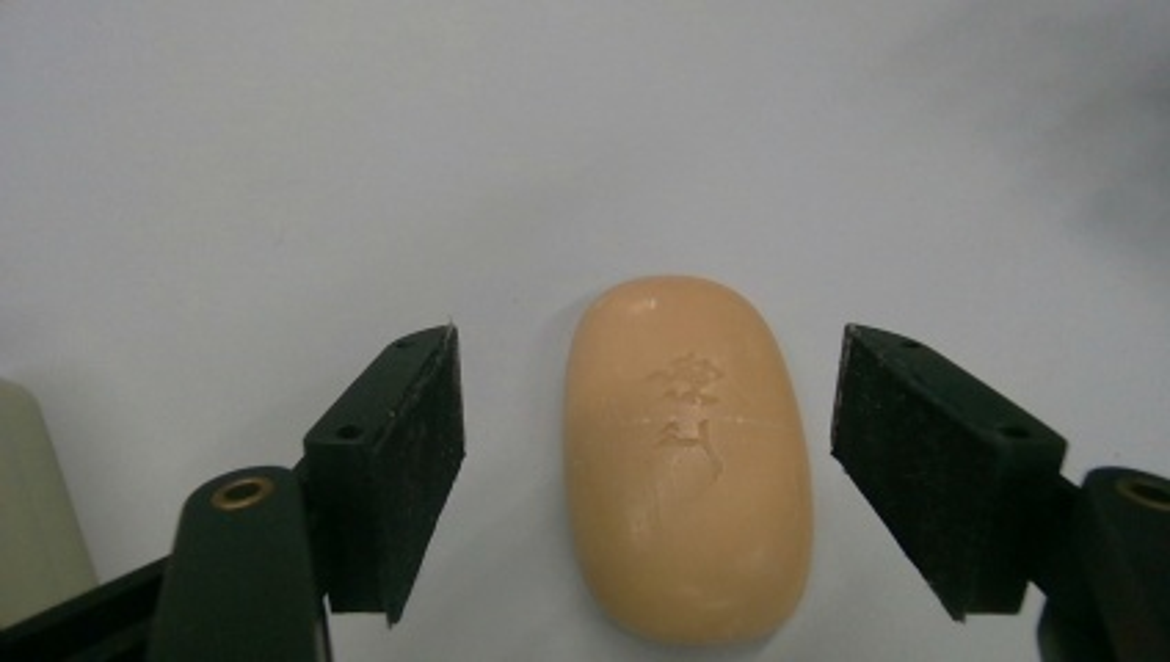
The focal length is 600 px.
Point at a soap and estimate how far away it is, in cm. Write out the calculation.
Location: (685, 456)
Edges: (564, 460), (807, 460)
Size in pixels = 807 - 564 = 243 px
True size ≈ 5.5 cm
Distance = focal length * true size / size in pixels = 600 * 5.5 / 243 = 13.6 cm
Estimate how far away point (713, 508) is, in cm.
12.5
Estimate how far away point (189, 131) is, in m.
0.217
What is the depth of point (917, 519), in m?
0.078
